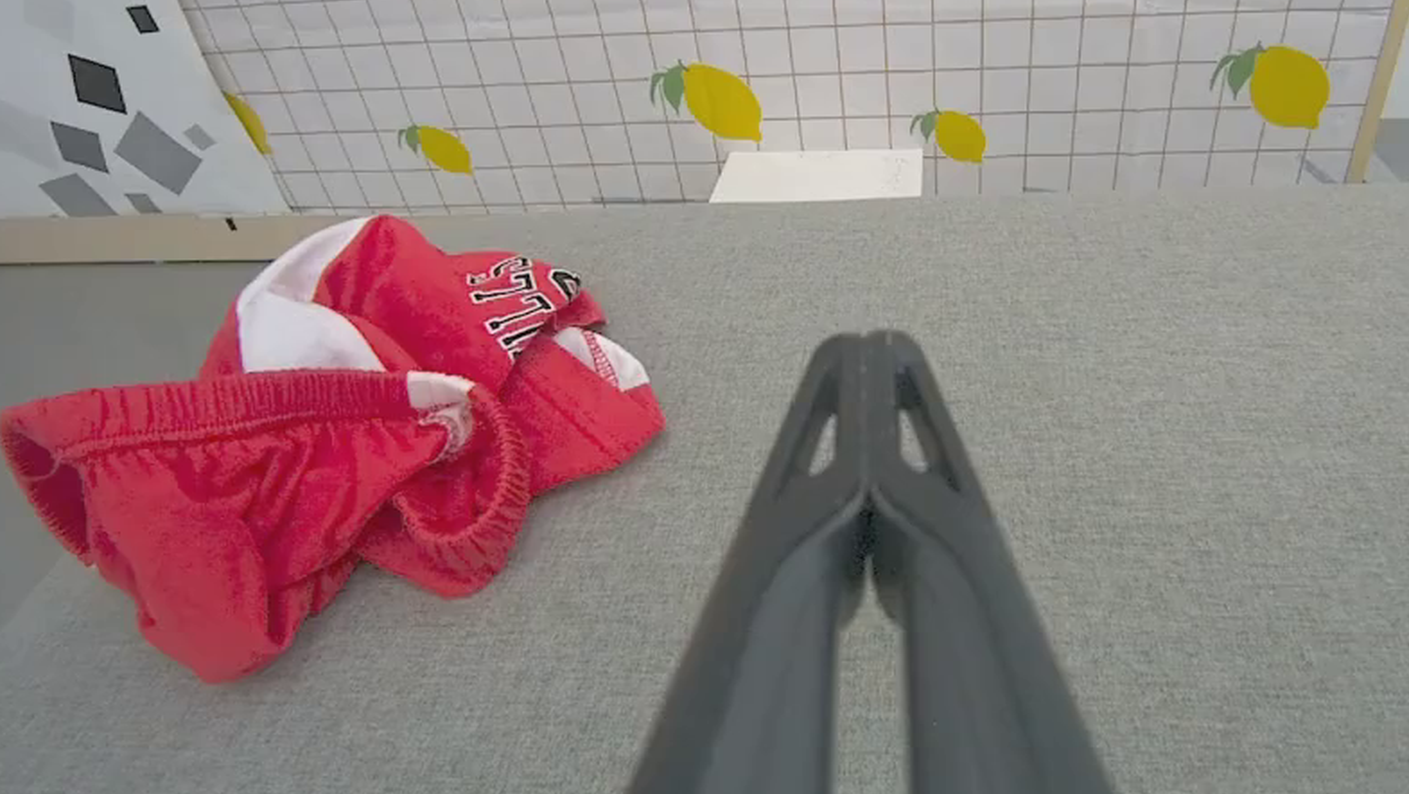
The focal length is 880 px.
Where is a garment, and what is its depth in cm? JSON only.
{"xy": [411, 390], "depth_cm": 27.0}
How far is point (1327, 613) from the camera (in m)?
0.23
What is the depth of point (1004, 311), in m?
0.36
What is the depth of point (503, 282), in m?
0.32
